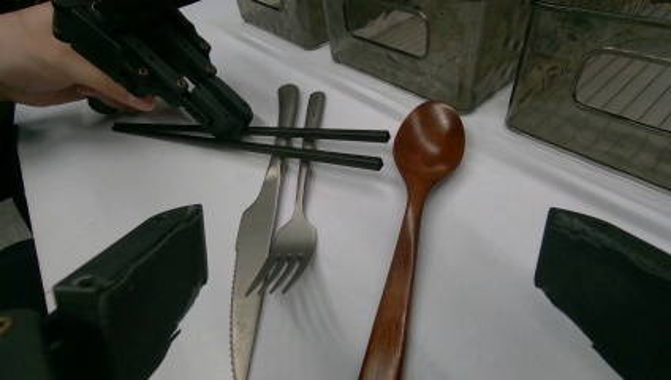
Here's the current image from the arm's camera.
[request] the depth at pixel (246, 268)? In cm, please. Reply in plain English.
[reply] Pixel (246, 268) is at a depth of 17.3 centimeters.
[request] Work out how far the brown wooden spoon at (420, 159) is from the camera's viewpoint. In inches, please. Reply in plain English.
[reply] The brown wooden spoon at (420, 159) appears at a camera distance of 7.6 inches.
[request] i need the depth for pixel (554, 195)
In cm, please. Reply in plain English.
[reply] The camera is separated from pixel (554, 195) by 17.7 centimeters.
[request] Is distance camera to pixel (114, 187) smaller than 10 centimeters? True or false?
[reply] false
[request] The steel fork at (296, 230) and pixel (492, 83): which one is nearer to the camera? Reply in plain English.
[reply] Looking at the steel fork at (296, 230) and pixel (492, 83), what sits nearer the lens is the steel fork at (296, 230).
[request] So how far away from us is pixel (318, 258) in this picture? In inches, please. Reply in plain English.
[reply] The camera is separated from pixel (318, 258) by 6.8 inches.
